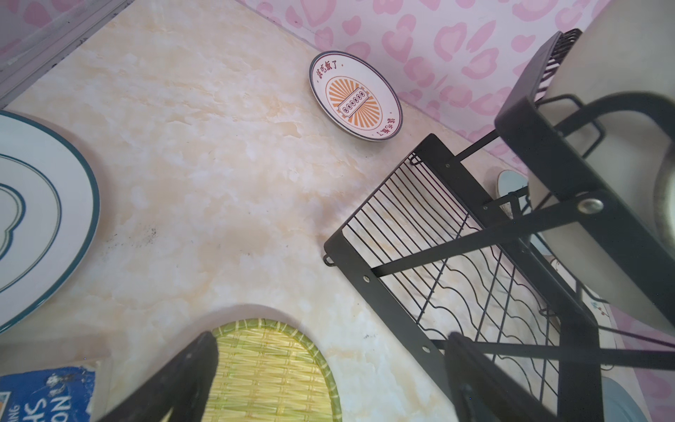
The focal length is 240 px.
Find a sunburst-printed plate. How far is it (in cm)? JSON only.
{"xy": [354, 95], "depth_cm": 46.8}
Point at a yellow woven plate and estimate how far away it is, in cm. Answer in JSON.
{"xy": [272, 381], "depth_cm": 22.9}
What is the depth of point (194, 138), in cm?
30.1
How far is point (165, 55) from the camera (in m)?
0.331
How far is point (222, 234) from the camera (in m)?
0.271
